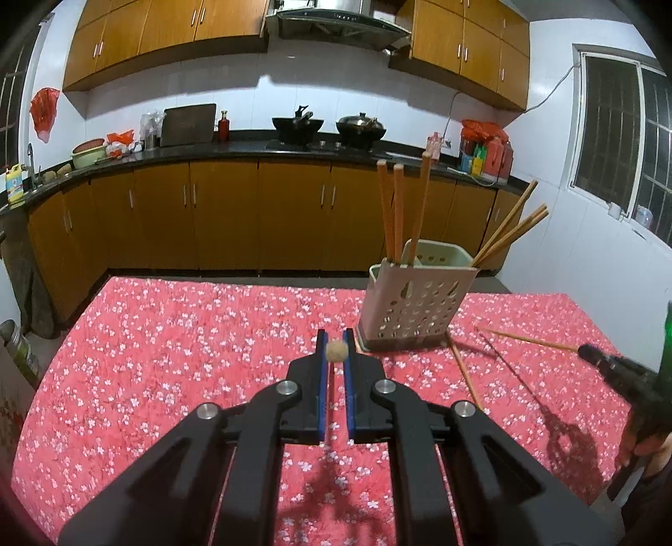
depth at the spot at pixel (321, 56) = 1.33 m
more distant: the spot at pixel (415, 196) or the spot at pixel (468, 115) = the spot at pixel (468, 115)
the spot at pixel (361, 286) camera range = 1.60 m
estimated depth of the spot at pixel (393, 401) = 0.07 m
